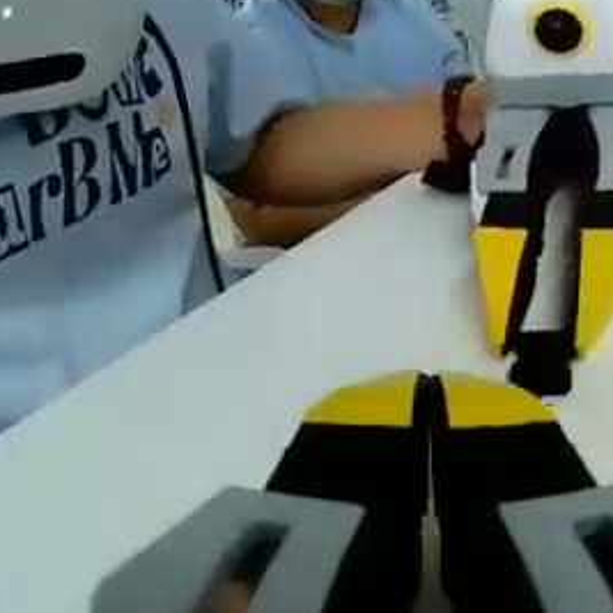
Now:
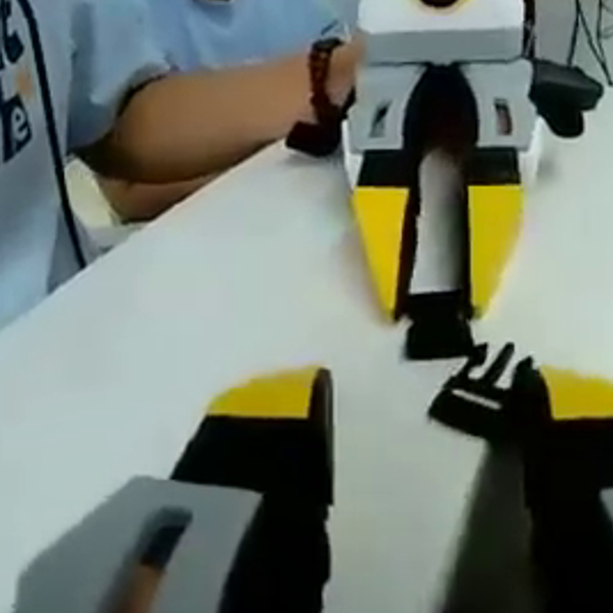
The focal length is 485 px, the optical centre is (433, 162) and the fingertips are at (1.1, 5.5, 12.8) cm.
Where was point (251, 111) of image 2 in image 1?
[383, 144]
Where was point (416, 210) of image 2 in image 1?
[536, 249]
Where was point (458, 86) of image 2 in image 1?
[582, 128]
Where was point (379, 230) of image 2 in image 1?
[496, 270]
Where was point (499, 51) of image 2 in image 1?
out of view
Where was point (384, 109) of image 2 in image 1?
[511, 151]
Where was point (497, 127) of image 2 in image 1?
out of view
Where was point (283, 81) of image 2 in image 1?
[416, 118]
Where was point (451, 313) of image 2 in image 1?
[556, 353]
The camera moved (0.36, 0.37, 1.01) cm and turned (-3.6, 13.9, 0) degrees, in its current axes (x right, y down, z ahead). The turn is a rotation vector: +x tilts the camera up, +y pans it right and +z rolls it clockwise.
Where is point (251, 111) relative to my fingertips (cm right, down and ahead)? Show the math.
Same point in image 1: (383, 144)
Lens distortion: small
With the camera's turn undone = (383, 144) rotated by (3.6, -13.9, 0) degrees = (258, 111)
Parallax in x = 258 - 251 = 7 px, too small to triangulate
Estimated depth: about 33.0 cm
Right of the camera: about -13.1 cm
Down from the camera: about -3.7 cm
Offset = (right, down, depth) - fingertips = (-13.1, -3.7, 33.0) - (1.1, 5.5, 12.8) = (-14.2, -9.2, 20.2) cm
Would closing now pinch that exact spot? no
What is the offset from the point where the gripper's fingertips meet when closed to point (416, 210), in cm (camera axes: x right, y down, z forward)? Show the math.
Same point in image 1: (536, 249)
Lens distortion: small
With the camera's turn undone = (536, 249) rotated by (3.6, -13.9, 0) degrees = (416, 216)
Parallax in y = 216 - 210 = 6 px, too small to triangulate
Estimated depth: about 18.6 cm
Right of the camera = (x - centre x) * depth / focal length = (416 - 433) * 18.6 / 485 = -0.7 cm
Down from the camera = (y - centre y) * depth / focal length = (210 - 162) * 18.6 / 485 = 1.8 cm
Offset = (right, down, depth) - fingertips = (-0.7, 1.8, 18.6) - (1.1, 5.5, 12.8) = (-1.8, -3.7, 5.8) cm
Would closing now pinch that exact spot? no
